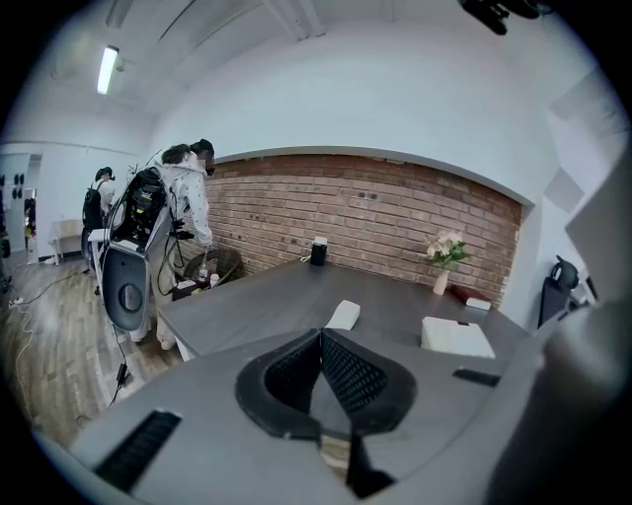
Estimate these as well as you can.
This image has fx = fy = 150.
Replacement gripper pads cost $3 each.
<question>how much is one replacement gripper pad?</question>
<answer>One replacement gripper pad costs $3.</answer>
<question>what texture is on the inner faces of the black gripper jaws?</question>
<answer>a mesh-like grid</answer>
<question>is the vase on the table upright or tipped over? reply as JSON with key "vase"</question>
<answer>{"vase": "upright"}</answer>
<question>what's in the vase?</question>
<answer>pale flowers with green leaves</answer>
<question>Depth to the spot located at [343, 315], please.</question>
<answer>Depth: 311 mm.</answer>
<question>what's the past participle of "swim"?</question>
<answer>The past participle of "swim" is "swum".</answer>
